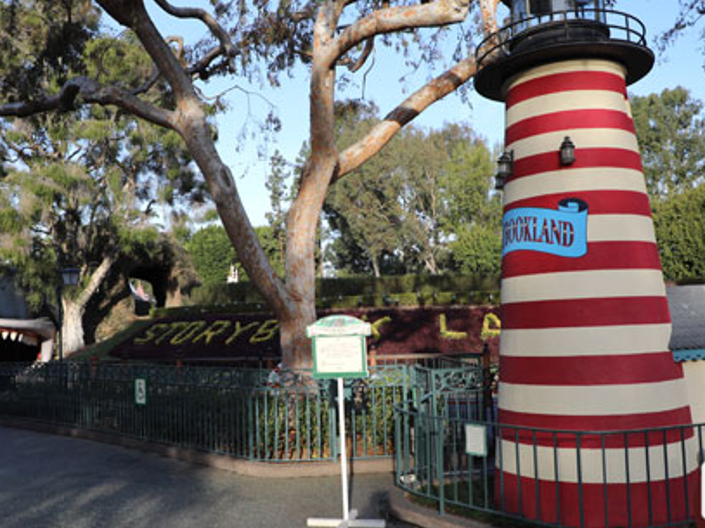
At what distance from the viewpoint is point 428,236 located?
52681mm

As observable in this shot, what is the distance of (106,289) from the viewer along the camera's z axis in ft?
108

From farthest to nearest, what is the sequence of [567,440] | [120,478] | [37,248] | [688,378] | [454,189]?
[454,189], [37,248], [120,478], [688,378], [567,440]

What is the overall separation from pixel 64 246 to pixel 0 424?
44.0ft

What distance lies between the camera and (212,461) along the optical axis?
10409 millimetres

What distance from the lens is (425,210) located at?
52677 millimetres

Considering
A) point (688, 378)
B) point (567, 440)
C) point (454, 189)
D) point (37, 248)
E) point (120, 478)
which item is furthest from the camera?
point (454, 189)

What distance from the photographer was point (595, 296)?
6688mm

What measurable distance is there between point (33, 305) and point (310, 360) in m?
18.7

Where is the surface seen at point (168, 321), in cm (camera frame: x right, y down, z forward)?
(-900, 280, 3309)

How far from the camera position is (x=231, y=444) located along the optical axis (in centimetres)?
1056

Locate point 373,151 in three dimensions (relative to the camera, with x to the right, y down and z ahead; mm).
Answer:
(365, -2007, 12128)

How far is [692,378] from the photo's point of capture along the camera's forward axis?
800cm

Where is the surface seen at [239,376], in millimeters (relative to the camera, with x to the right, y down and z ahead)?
(-1766, 1760, 10625)

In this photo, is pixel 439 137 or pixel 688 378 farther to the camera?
pixel 439 137

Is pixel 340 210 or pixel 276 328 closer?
pixel 276 328

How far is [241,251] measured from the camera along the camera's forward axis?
1134 centimetres

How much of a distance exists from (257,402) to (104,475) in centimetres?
243

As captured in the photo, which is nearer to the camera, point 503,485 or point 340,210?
point 503,485

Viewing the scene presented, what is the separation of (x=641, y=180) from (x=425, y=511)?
417 cm

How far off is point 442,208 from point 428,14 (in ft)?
138

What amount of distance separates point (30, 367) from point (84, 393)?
2574 mm

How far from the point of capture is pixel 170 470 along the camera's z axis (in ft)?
33.6
